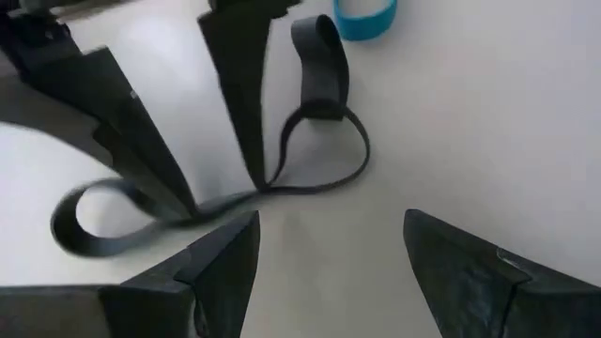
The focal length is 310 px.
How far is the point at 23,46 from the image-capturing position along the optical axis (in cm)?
8.1

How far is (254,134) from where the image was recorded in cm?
11.0

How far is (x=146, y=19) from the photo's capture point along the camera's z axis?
217mm

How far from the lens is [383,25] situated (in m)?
0.176

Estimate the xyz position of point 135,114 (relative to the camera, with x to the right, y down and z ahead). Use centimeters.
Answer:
(-6.1, -2.1, 11.1)

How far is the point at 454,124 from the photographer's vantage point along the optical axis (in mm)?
149

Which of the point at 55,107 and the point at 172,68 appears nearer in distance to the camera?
the point at 55,107

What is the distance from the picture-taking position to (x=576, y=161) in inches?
5.25

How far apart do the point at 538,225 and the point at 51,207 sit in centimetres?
23.9

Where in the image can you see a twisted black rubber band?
(315, 169)

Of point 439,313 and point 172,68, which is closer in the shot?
point 439,313

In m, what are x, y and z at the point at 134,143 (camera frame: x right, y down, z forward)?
(-0.059, -0.010, 0.105)

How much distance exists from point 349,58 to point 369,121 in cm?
4.4

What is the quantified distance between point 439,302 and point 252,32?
9.2 centimetres

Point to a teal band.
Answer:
(365,14)

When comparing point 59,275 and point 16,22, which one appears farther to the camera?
point 59,275

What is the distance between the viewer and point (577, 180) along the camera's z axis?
13.0 centimetres

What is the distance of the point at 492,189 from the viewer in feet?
0.439

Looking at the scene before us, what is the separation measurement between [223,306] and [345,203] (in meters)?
0.081
